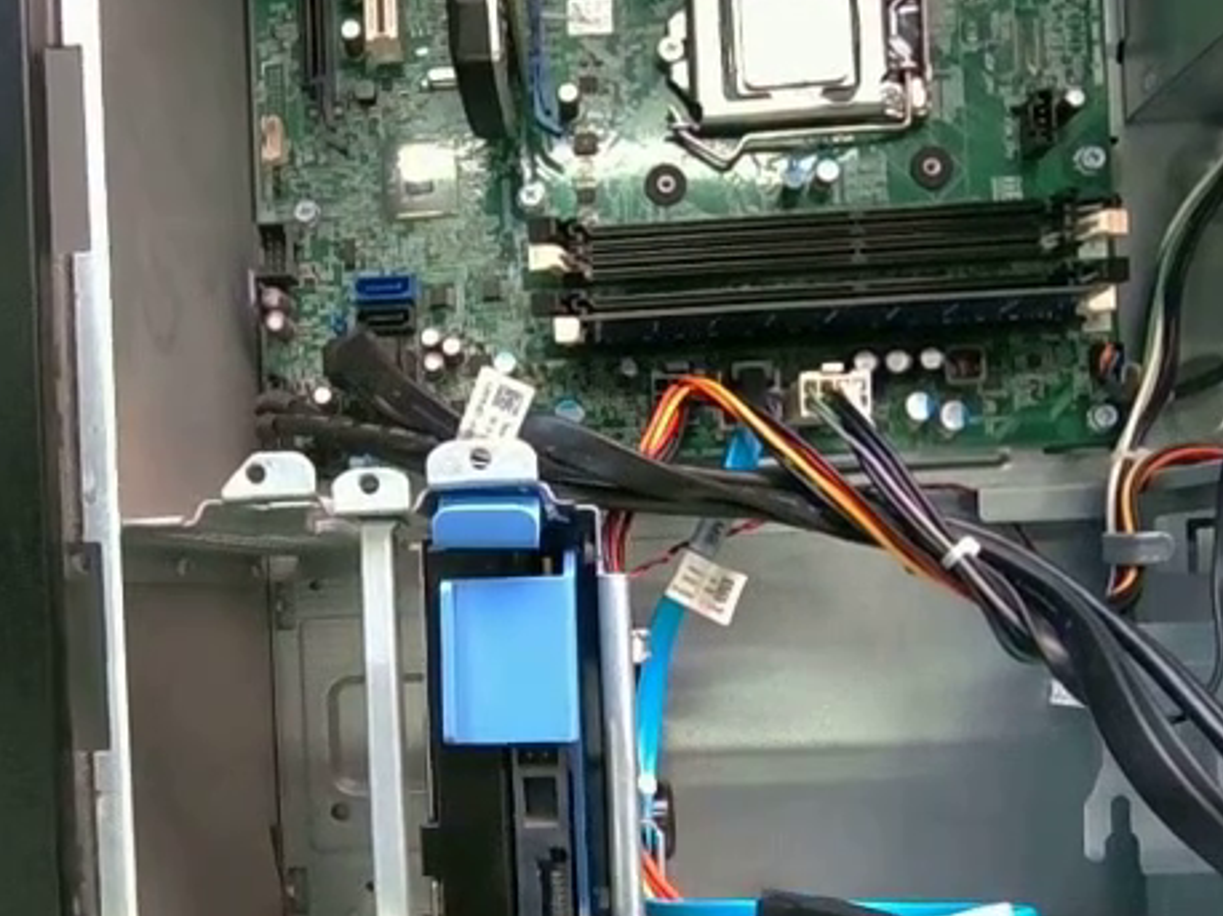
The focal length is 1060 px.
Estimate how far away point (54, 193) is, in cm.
15.9
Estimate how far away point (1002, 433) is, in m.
0.297
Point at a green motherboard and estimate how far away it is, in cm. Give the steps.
Position in the image: (380, 182)
Opposite edges: (260, 193), (1109, 193)
Apparent size = 1109 − 260 = 849 px
Physical size ≈ 24.2 cm
Distance = focal length × physical size / apparent size = 1060 × 24.2 / 849 = 30.2 cm
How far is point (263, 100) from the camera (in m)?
0.311
